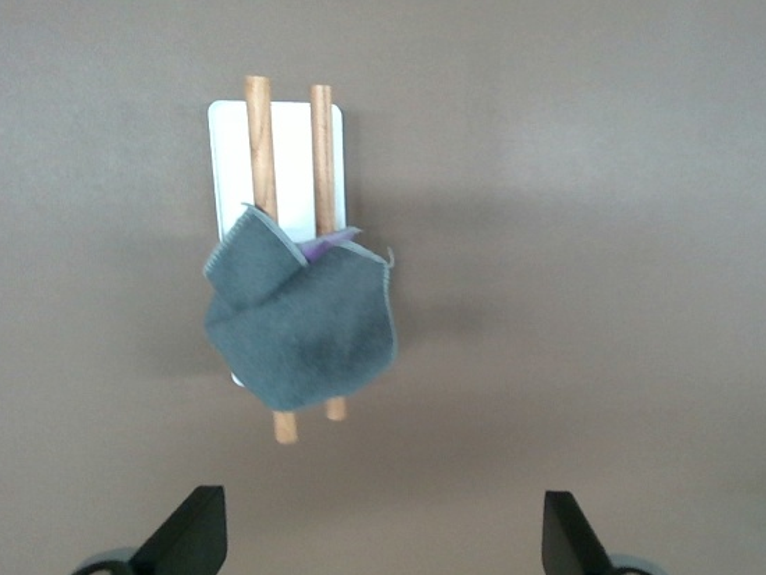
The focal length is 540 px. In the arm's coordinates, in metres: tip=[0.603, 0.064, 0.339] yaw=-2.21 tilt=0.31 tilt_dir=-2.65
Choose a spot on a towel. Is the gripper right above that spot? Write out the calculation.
Towel: at (300, 325)
Spot straight below the gripper: (316, 341)
Error right in the image ≈ -0.011 m
Error up in the image ≈ 0.015 m
Image right, in the arm's axes = (cos(yaw), sin(yaw)) = (cos(-2.21), sin(-2.21)) = (-0.597, -0.803)
Image up, in the arm's axes = (-sin(yaw), cos(yaw)) = (0.803, -0.597)
Move = error right × image right + error up × image up = -0.011 × (-0.597, -0.803) + 0.015 × (0.803, -0.597) = (0.019, 0.000) m
Goal = tip + move = (0.603, 0.064) + (0.019, 0.000) = (0.622, 0.064) m
Length of the move = √(0.019² + 0.000²) = 0.019 m
Lined up (within 0.02 m)? 0.019 < 0.02, so yes
